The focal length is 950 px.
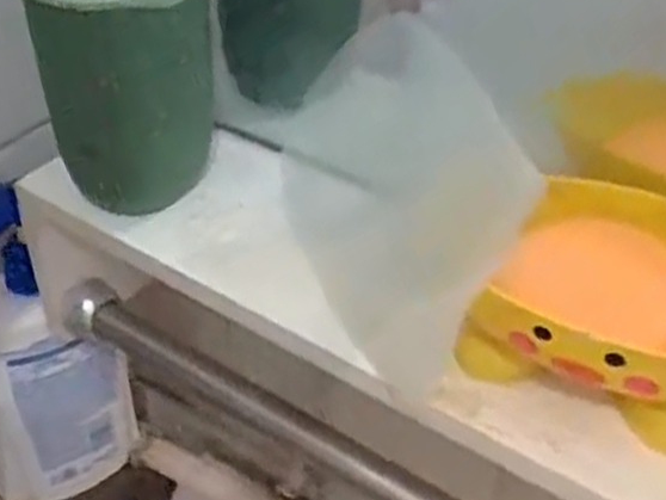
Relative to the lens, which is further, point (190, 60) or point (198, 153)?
point (198, 153)

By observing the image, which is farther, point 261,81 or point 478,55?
point 261,81

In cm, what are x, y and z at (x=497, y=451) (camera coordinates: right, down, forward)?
(5.4, 6.7, 31.8)

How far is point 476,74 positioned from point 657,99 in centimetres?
7.0

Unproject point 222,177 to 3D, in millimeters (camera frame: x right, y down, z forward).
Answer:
(-49, -32, 413)

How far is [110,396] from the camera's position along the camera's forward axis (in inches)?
21.59

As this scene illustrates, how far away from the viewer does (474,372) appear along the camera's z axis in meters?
0.336

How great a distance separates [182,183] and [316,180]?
0.202ft

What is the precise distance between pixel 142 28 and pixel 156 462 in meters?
0.345

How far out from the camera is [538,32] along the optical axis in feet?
1.268

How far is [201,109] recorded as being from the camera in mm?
402

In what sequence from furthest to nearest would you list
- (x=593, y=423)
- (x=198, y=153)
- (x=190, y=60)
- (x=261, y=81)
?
1. (x=261, y=81)
2. (x=198, y=153)
3. (x=190, y=60)
4. (x=593, y=423)

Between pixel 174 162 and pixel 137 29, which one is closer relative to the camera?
pixel 137 29

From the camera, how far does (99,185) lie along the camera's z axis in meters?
0.408

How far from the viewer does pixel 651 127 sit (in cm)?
38.7

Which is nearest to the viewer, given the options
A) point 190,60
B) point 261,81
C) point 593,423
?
point 593,423

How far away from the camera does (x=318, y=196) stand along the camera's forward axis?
1.351 feet

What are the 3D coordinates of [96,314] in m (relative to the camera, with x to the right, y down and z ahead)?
(-0.117, 0.032, 0.456)

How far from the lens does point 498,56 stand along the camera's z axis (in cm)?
39.0

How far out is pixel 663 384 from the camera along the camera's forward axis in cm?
28.6

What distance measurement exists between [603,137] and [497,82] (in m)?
0.047

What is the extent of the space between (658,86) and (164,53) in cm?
19.5

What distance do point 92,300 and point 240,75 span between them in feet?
0.595
